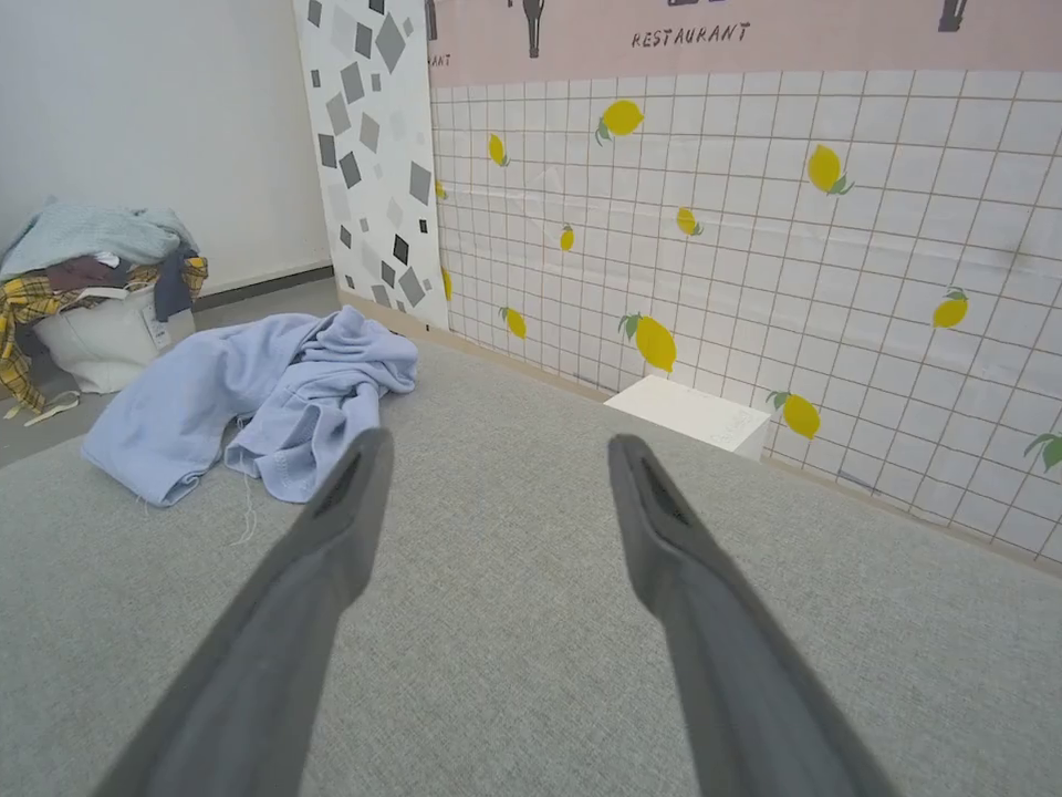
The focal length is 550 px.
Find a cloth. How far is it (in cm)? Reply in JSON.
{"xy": [69, 230], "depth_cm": 122.2}
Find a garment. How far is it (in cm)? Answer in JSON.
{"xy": [79, 272], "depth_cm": 120.2}
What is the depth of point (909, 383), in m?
0.707
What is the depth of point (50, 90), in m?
1.391
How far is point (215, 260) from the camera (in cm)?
184.7
